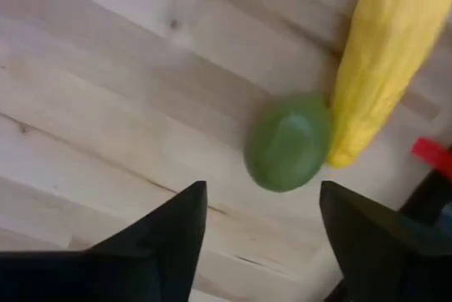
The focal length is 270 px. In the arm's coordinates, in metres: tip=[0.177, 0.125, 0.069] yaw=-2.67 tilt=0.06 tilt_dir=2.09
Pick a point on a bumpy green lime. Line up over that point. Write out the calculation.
Bumpy green lime: at (288, 143)
Spot straight below the gripper: (263, 147)
Offset right in the image ~ 0.013 m
Offset up in the image ~ 0.004 m
Image right, in the arm's axes = (cos(yaw), sin(yaw)) = (cos(-2.67), sin(-2.67)) = (-0.891, -0.454)
Image up, in the arm's axes = (-sin(yaw), cos(yaw)) = (0.454, -0.891)
Move = offset right * image right + offset up * image up = 0.013 * (-0.891, -0.454) + 0.004 * (0.454, -0.891) = (-0.010, -0.009) m
New position = tip + move = (0.177, 0.125) + (-0.010, -0.009) = (0.167, 0.116) m
Length of the move = sqrt((-0.010)**2 + (-0.009)**2) = 0.013 m
Lined up before the move (within 0.02 m)? 0.013 < 0.02, so yes
